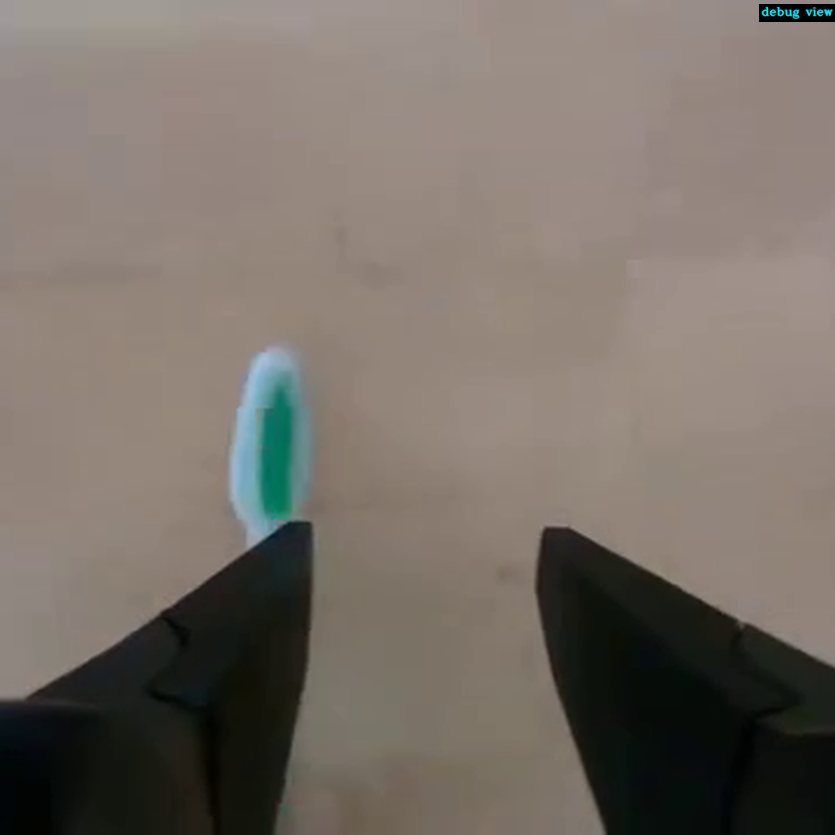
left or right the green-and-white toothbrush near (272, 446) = left
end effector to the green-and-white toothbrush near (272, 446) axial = 4 centimeters
